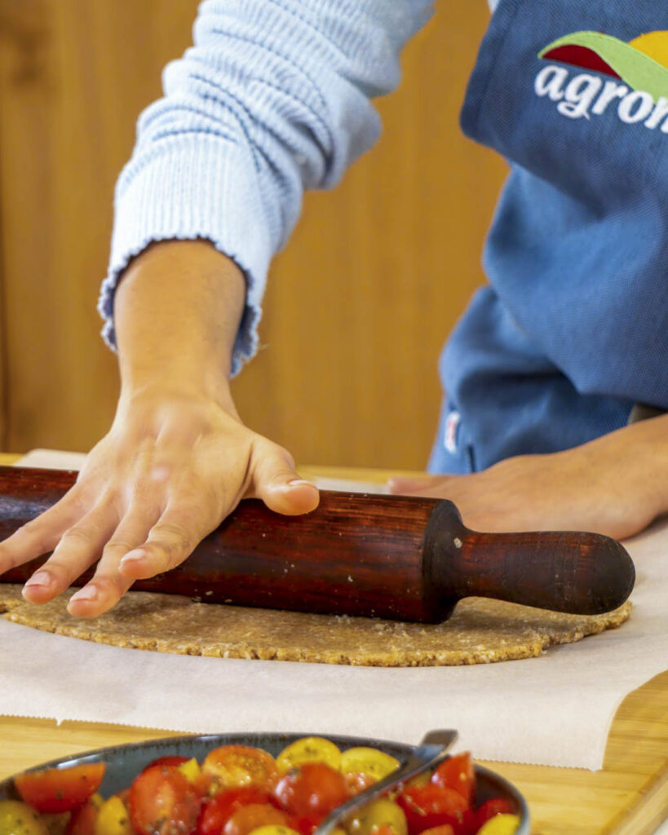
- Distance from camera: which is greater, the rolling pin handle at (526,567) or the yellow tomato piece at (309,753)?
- That's the rolling pin handle.
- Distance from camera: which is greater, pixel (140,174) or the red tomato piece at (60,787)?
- That's pixel (140,174).
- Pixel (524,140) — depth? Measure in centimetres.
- Its depth is about 112.8 cm.
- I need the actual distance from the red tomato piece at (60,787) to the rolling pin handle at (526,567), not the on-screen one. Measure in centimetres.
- 31.0 cm or so.
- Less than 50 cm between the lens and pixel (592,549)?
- no
